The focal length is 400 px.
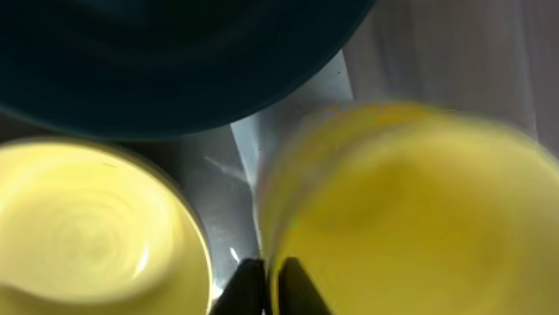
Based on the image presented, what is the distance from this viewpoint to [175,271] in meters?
0.204

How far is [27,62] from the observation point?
13.6cm

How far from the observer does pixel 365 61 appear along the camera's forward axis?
0.230 metres

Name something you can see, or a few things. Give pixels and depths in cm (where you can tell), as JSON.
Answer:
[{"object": "yellow bowl", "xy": [49, 247], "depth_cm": 19.4}, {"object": "yellow cup", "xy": [432, 236]}, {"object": "dark blue bowl", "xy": [137, 14], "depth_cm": 17.8}]

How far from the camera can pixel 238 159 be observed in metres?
0.226

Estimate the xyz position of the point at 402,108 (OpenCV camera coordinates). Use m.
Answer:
(0.071, -0.029, 0.234)

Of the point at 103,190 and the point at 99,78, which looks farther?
the point at 103,190

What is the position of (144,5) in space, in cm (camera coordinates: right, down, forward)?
(-6.2, -7.0, 17.8)

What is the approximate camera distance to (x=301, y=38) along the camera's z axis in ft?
0.483

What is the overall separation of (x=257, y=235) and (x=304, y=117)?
0.074 metres

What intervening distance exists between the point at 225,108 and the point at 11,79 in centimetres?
6.9

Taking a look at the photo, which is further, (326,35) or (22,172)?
(22,172)

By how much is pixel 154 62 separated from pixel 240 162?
77 millimetres

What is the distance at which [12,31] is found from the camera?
14.4cm

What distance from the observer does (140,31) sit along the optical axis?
178 mm

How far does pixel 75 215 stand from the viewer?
194mm
